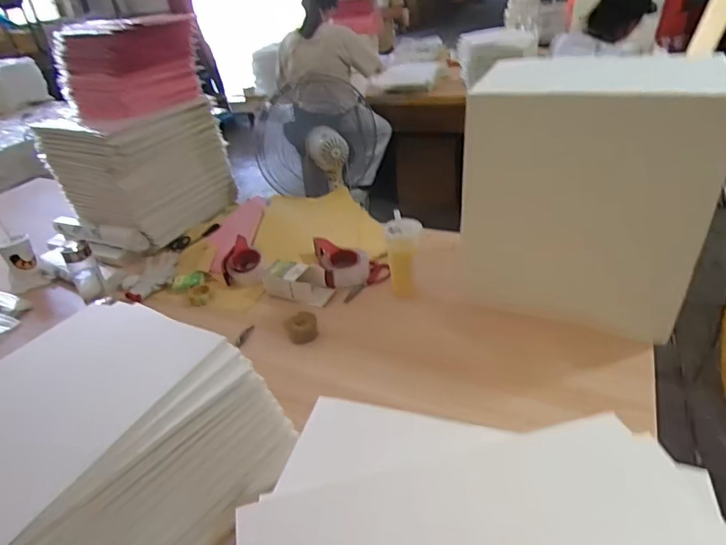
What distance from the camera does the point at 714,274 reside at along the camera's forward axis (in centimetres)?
179.0

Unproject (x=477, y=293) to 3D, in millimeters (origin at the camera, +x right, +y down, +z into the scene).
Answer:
(248, 46, 1070)

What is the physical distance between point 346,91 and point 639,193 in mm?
1606

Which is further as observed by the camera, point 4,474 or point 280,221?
point 280,221

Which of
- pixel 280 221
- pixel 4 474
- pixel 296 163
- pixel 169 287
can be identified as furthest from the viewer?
pixel 296 163

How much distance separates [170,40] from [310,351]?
0.960 m

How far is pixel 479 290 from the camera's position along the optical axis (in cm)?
106.8

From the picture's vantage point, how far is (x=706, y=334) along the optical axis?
5.975ft

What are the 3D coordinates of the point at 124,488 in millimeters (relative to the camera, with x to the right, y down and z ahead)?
(-265, 240, 532)

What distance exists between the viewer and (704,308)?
5.966 ft

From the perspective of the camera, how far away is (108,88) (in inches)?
49.01

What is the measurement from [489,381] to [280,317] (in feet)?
1.617

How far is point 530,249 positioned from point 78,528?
0.937m

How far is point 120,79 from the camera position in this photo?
1.257 metres

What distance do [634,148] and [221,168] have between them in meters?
1.148

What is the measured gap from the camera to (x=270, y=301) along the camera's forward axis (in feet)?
3.852

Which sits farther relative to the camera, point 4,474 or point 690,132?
point 690,132

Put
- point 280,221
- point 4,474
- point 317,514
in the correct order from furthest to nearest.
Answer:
point 280,221
point 4,474
point 317,514

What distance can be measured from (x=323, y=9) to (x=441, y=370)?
5.998 ft

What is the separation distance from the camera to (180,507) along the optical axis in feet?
1.930

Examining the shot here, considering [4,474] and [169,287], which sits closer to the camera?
[4,474]

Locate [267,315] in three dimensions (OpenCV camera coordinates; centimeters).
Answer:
(-22.6, 10.3, 114.3)

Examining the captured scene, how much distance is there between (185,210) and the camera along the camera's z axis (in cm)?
146.1
